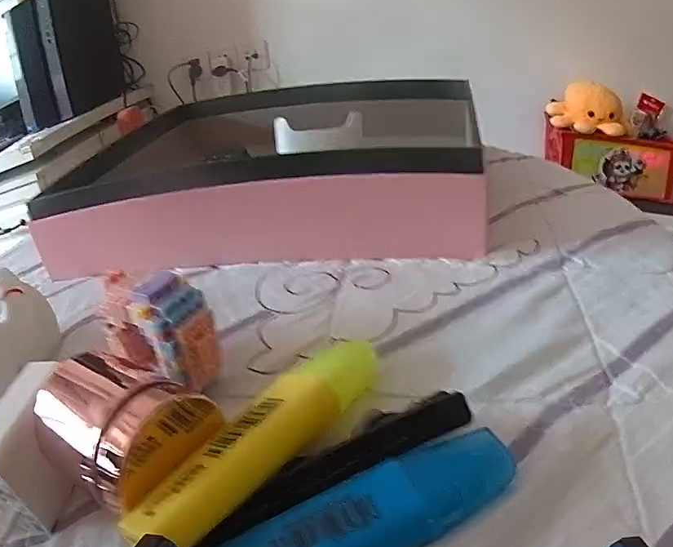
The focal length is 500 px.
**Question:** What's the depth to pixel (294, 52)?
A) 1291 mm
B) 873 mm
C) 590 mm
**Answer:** A

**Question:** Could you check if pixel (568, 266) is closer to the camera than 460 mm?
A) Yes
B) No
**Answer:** A

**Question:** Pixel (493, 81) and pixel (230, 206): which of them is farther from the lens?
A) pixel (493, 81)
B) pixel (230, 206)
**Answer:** A

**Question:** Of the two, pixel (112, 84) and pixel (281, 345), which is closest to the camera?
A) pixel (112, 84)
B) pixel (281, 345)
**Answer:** B

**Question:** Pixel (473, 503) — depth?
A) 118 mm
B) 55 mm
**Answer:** A

